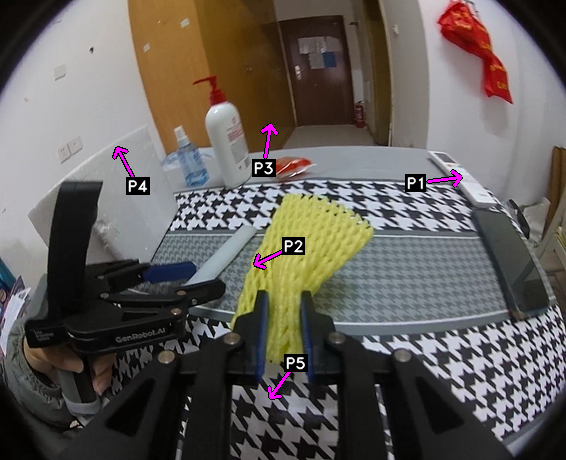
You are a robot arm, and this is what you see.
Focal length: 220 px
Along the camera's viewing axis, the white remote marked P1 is 10 inches out.
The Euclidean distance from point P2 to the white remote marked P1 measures 14 inches.
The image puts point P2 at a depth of 6 inches.
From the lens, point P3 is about 87 inches away.
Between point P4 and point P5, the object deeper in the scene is point P4.
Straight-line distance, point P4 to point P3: 92 inches.
